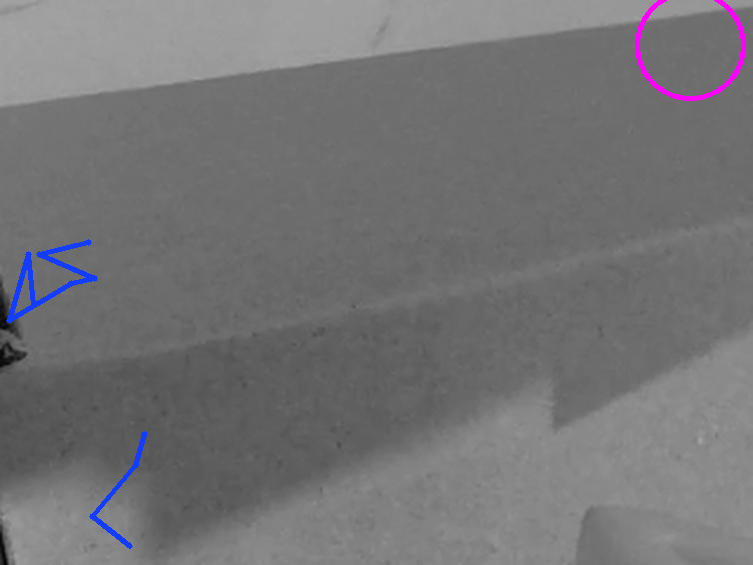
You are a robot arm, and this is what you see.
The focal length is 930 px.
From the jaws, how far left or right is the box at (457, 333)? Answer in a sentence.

It comes to 1.9 cm right.

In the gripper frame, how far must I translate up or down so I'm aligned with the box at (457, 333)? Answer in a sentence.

Jog 1.5 cm up.

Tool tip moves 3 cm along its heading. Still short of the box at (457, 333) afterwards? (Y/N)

N

